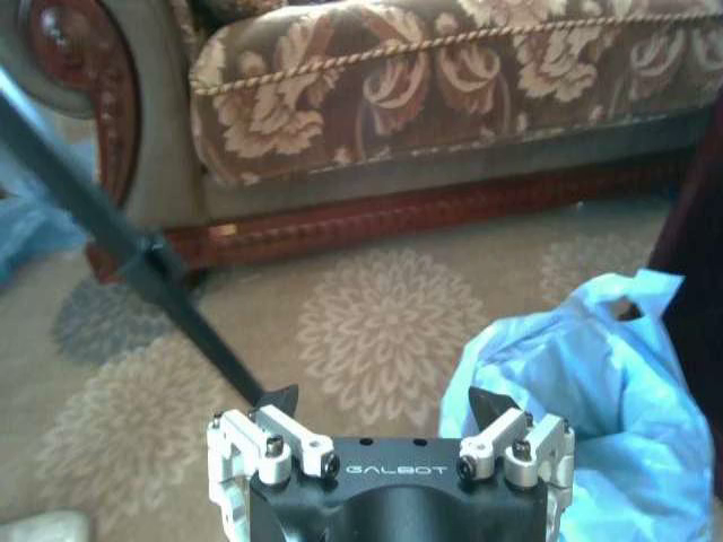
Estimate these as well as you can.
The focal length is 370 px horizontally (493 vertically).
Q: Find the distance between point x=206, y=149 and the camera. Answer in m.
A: 0.713 m.
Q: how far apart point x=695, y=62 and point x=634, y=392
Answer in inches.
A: 30.1 in.
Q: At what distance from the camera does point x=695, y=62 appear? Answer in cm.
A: 84.4 cm.
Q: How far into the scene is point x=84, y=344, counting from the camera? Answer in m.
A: 0.855 m.
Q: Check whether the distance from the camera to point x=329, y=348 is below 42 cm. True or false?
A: False.
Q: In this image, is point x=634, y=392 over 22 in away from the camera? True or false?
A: False.
